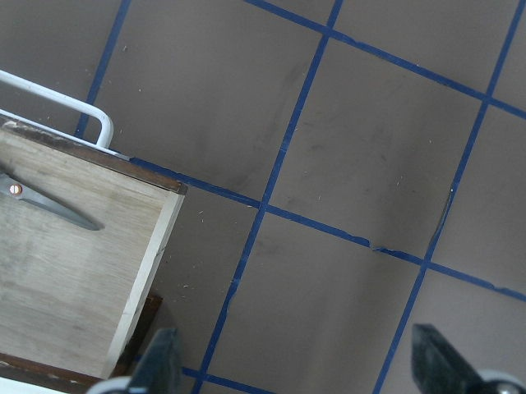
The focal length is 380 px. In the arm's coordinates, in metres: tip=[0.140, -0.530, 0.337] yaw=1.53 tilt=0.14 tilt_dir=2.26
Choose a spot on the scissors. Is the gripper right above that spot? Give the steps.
Scissors: pixel (11, 188)
Going straight down, the gripper lands at: (248, 241)
Gap right in the picture ~ -0.220 m
Gap up in the picture ~ 0.069 m
Picture right, in the arm's axes = (cos(yaw), sin(yaw)) = (cos(1.53), sin(1.53)) = (0.041, 0.999)
Picture up, in the arm's axes = (-sin(yaw), cos(yaw)) = (-0.999, 0.041)
Move = gap right * picture right + gap up * picture up = -0.220 * (0.041, 0.999) + 0.069 * (-0.999, 0.041) = (-0.078, -0.217) m
Goal = tip + move = (0.140, -0.530) + (-0.078, -0.217) = (0.062, -0.747) m
Length of the move = sqrt((-0.078)**2 + (-0.217)**2) = 0.231 m
Lined up (within 0.02 m)? 0.231 >= 0.02, so no
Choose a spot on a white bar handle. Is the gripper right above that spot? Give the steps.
White bar handle: pixel (11, 80)
Going straight down, the gripper lands at: (248, 241)
Gap right in the picture ~ -0.205 m
Gap up in the picture ~ 0.160 m
Picture right, in the arm's axes = (cos(yaw), sin(yaw)) = (cos(1.53), sin(1.53)) = (0.041, 0.999)
Picture up, in the arm's axes = (-sin(yaw), cos(yaw)) = (-0.999, 0.041)
Move = gap right * picture right + gap up * picture up = -0.205 * (0.041, 0.999) + 0.160 * (-0.999, 0.041) = (-0.168, -0.198) m
Goal = tip + move = (0.140, -0.530) + (-0.168, -0.198) = (-0.028, -0.728) m
Length of the move = sqrt((-0.168)**2 + (-0.198)**2) = 0.260 m
Lined up (within 0.02 m)? 0.260 >= 0.02, so no
